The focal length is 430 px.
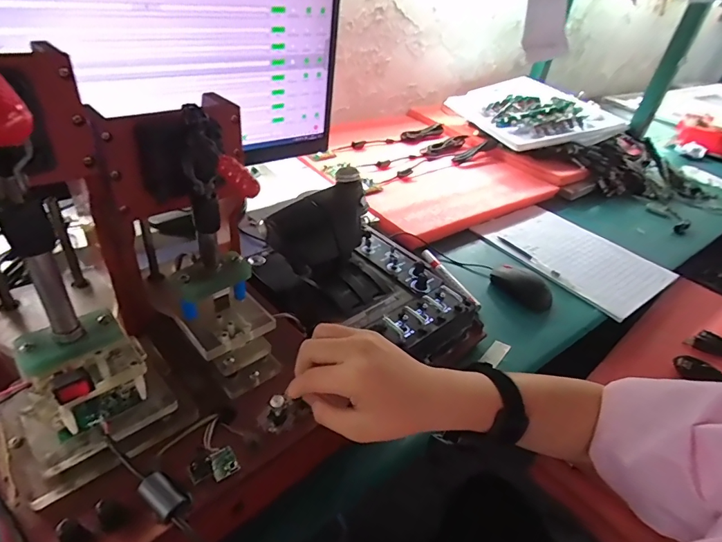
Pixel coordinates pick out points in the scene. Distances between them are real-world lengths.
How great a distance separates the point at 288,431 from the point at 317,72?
558 mm

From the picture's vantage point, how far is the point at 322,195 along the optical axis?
1.675 ft

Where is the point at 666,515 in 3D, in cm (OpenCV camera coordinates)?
(22.5, 18.0, 31.4)

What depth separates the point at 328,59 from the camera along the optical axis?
2.220 ft

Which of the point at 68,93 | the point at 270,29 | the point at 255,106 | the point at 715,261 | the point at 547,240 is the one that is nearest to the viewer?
the point at 68,93

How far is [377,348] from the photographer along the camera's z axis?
0.319 meters

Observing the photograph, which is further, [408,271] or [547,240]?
[547,240]

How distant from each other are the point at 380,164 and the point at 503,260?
1.077 feet

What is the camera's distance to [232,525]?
323 millimetres

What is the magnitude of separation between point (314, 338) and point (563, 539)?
26.42 inches

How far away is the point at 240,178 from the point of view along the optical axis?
0.875 feet

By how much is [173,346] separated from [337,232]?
0.221 meters

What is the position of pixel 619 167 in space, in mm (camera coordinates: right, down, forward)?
(587, -234, 967)

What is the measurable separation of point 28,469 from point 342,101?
3.041ft

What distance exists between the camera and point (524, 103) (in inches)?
40.63

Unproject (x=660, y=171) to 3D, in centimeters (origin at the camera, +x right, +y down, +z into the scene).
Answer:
(73.8, -24.6, 105.1)

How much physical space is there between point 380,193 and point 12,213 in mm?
615

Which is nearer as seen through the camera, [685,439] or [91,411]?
[685,439]

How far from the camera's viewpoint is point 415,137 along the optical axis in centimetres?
99.9

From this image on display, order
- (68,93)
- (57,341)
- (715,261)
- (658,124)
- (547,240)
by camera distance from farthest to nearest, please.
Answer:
(658,124) > (715,261) > (547,240) > (57,341) > (68,93)

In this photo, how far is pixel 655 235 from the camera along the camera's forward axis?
84.4 centimetres

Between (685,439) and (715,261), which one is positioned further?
(715,261)

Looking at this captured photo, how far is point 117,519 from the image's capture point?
278 millimetres
